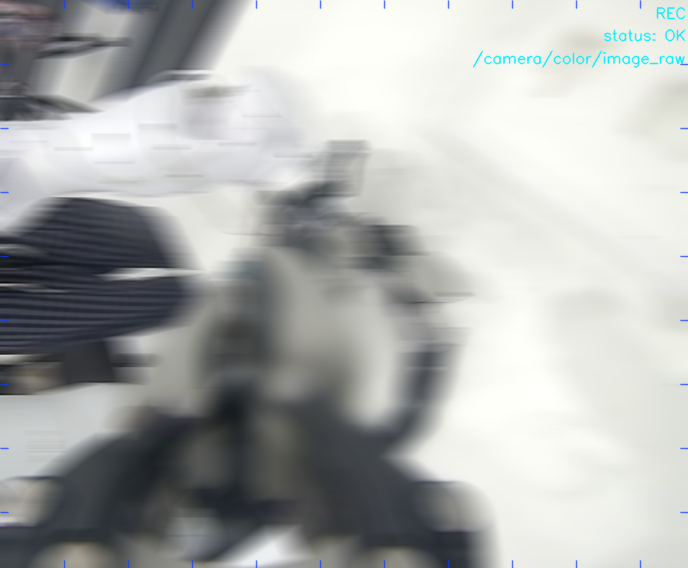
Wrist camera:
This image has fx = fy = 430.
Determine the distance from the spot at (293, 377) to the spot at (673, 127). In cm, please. 38.8 cm.
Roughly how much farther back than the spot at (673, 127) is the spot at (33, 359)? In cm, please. 99.6 cm.
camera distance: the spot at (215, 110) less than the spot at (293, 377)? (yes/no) No.
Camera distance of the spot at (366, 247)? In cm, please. 39.3 cm.
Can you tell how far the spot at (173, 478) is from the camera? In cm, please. 7.9 cm.
